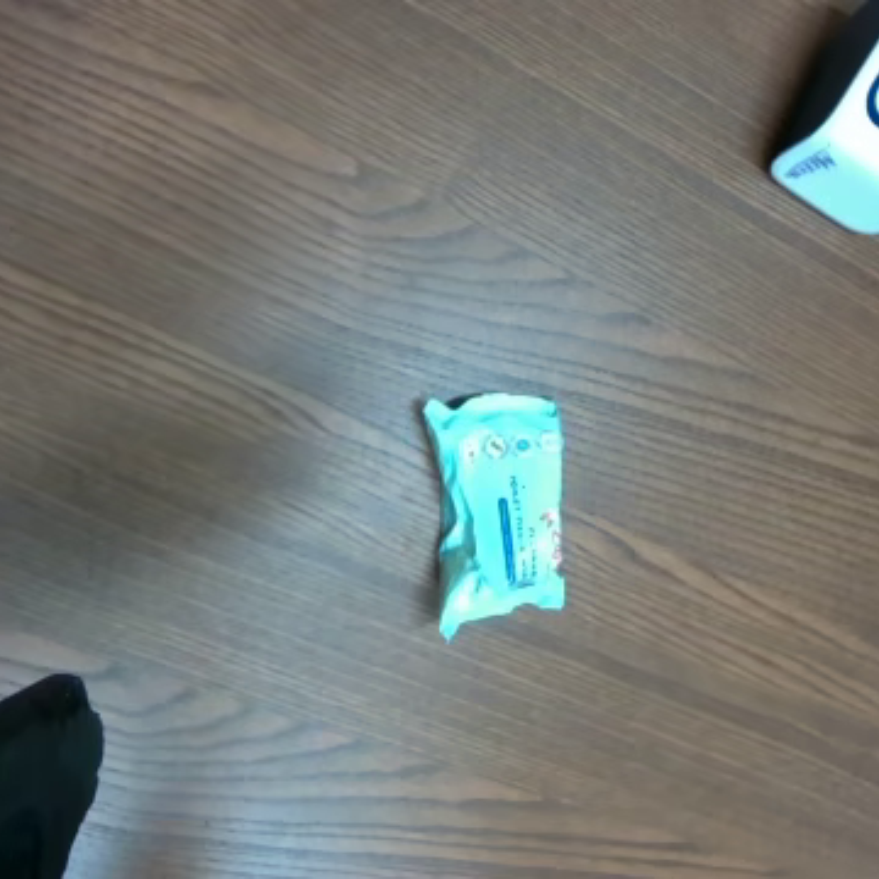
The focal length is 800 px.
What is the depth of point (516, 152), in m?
0.438
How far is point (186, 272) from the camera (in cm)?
39.5
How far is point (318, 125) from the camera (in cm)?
40.9
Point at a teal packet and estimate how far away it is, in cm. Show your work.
Pixel: (496, 438)
Edges: (490, 394), (508, 610)
Size in pixels = √((508 - 490)² + (610 - 394)²) = 217 px
Actual size ≈ 11.6 cm
Distance from the camera = focal length · actual size / size in pixels = 800 · 11.6 / 217 = 42.8 cm
